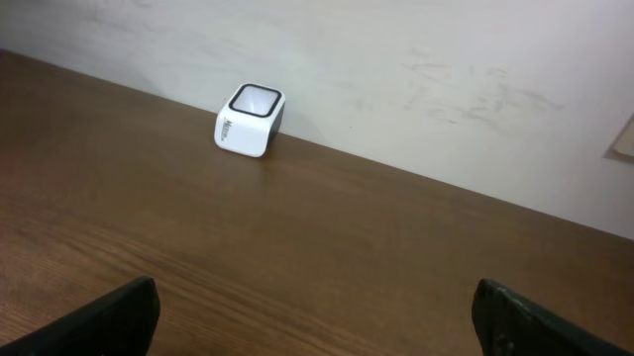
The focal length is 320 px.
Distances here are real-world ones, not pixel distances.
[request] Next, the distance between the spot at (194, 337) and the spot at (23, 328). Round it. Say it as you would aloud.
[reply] Five inches
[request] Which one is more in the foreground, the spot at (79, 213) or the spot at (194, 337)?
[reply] The spot at (194, 337)
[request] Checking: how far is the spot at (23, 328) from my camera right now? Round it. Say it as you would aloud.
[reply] Nine inches
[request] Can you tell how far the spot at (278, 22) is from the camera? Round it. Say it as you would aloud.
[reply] Twenty-three inches
